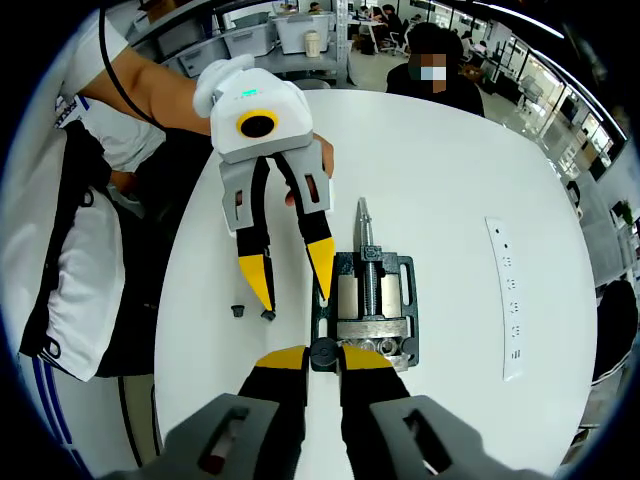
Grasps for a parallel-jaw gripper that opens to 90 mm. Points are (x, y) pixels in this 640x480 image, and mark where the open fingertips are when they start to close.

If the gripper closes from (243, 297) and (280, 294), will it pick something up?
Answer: No

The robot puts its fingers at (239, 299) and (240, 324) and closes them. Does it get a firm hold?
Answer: Yes

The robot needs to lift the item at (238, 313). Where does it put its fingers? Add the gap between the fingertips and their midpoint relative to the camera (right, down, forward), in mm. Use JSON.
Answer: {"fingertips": [[236, 325], [243, 297]], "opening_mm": 40, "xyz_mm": [-113, 87, 259]}

